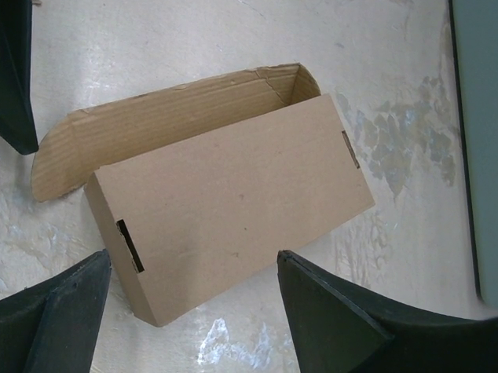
How far past the fingertips, in the pointing direction, is the box at 225,198, in centimetres?
5.5 centimeters
aim check on the box at 225,198, tolerance 4.6 centimeters
(Y/N)
Y
